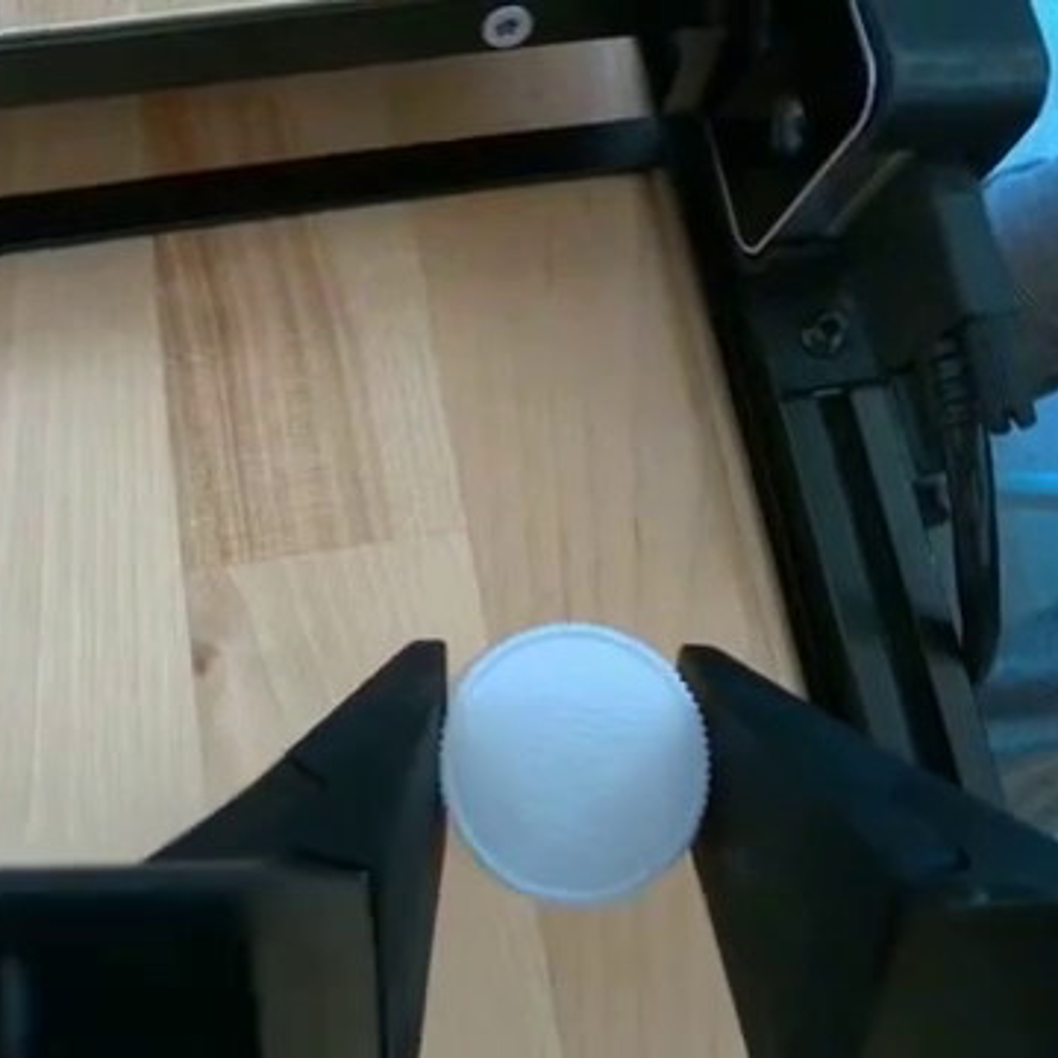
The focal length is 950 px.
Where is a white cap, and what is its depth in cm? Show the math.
Location: (574, 745)
Edges: (574, 624), (574, 900)
Apparent size = 900 - 624 = 276 px
Physical size: about 2.5 cm
Distance = focal length * physical size / apparent size = 950 * 2.5 / 276 = 8.6 cm
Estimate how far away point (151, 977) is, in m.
0.035
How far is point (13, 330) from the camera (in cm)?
16.3
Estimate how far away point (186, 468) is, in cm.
15.8
